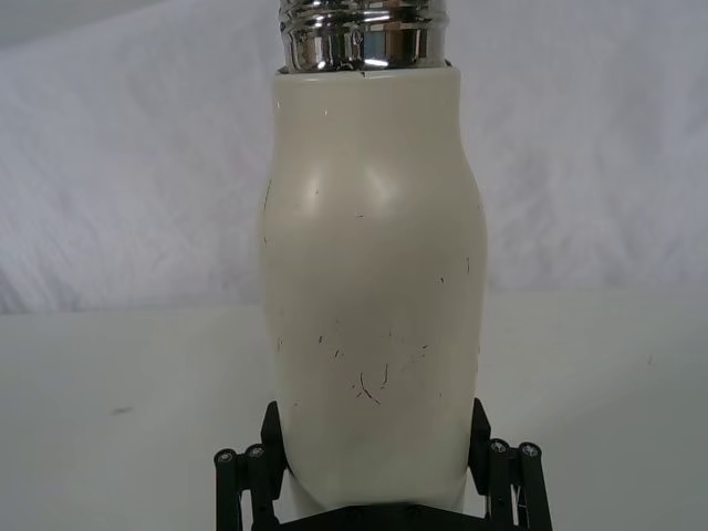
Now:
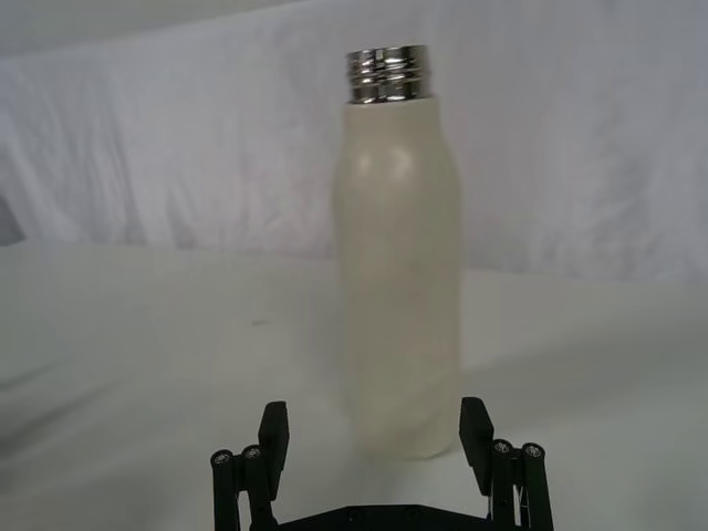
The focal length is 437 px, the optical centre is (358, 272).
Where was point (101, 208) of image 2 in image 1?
out of view
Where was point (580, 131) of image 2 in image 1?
[470, 127]
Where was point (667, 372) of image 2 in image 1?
[589, 408]
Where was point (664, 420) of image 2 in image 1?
[588, 484]
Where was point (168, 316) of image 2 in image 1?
[25, 411]
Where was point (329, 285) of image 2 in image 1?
[220, 339]
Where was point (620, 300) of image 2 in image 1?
[537, 313]
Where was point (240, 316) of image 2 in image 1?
[111, 398]
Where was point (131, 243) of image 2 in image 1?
[7, 308]
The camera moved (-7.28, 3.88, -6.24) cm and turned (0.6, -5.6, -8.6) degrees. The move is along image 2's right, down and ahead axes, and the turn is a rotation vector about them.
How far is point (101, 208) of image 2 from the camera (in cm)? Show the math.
Same point in image 1: out of view, so can't triangulate
Estimated depth ≈ 78.2 cm
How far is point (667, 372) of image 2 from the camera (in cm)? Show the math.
Same point in image 1: (589, 408)
Lens distortion: small
With the camera's turn undone = (589, 408) rotated by (-0.6, 5.6, 8.6) degrees = (622, 459)
Parallax in y = 459 − 372 = 87 px
Pixels from centre = 459 − 272 = 187 px
Depth = (focal length × move down − pixels from centre × move ahead) / parallax = (437 × 3.88 − 187 × (-6.24)) / 87 = (1695.56 − (-1166.88)) / 87 = 2862.44 / 87 = 32.9 cm
